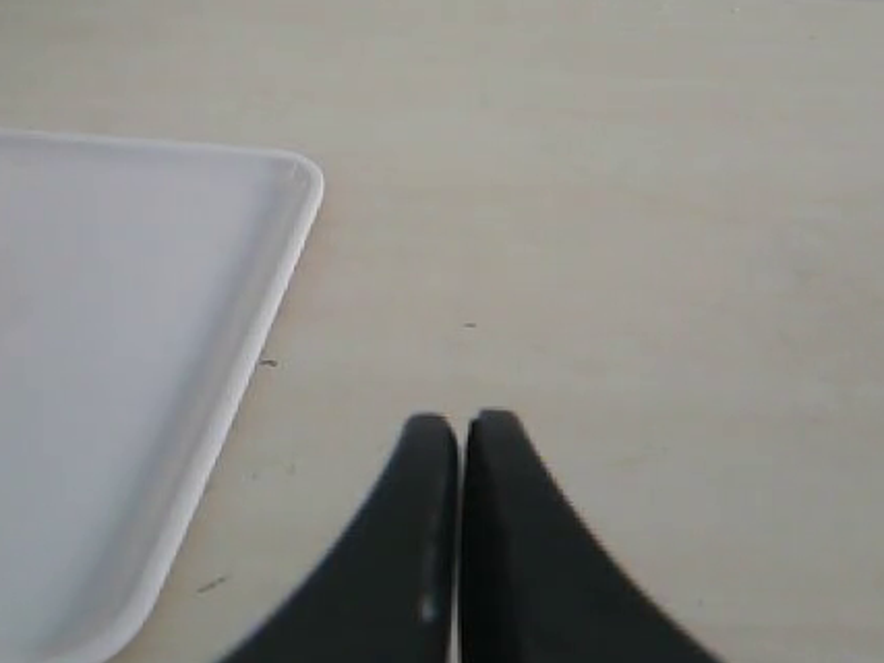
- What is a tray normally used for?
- holding or carrying things
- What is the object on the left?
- a white tray
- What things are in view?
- A white tray and the dark gripper fingers are in view, over a pale wood-like surface.
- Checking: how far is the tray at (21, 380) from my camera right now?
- roughly 0.371 meters
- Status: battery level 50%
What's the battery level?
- The battery level is 50%.
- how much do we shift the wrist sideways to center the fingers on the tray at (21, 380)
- 0.159 meters to the left
